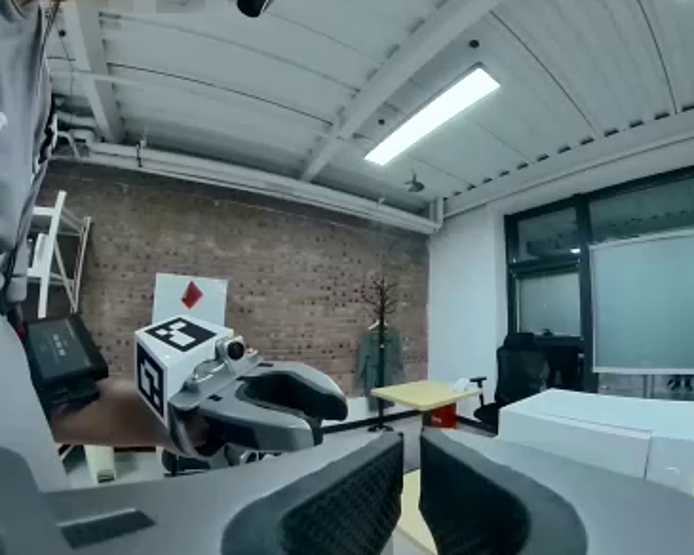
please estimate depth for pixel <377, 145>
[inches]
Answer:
84.1 in
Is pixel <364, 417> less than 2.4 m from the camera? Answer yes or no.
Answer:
no
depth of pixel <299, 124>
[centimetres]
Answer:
246.9 cm
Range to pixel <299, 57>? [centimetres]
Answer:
176.3 cm
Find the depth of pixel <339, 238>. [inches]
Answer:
139.0 in
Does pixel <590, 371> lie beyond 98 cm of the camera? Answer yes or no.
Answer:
yes
